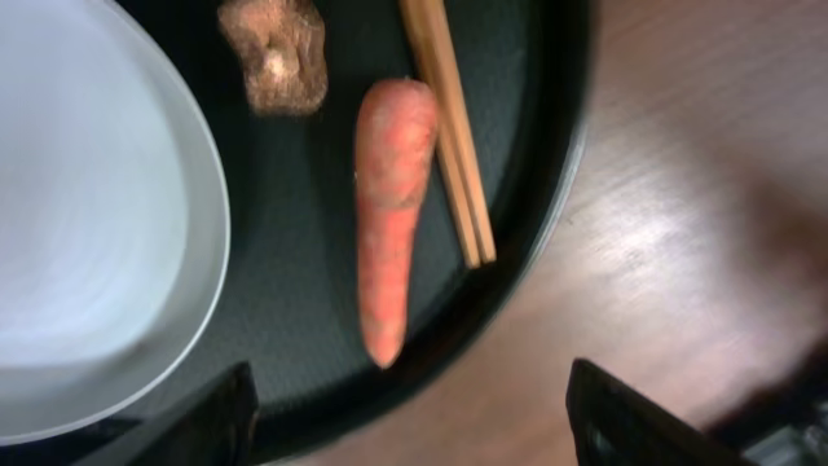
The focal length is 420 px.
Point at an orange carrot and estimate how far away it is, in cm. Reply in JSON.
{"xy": [397, 111], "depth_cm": 15.3}
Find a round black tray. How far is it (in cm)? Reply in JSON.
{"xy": [282, 328], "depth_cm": 19.7}
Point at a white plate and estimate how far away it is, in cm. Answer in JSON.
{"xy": [117, 211], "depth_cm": 16.9}
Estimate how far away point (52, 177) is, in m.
0.161
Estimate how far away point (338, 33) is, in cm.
16.9
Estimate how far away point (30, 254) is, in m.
0.167
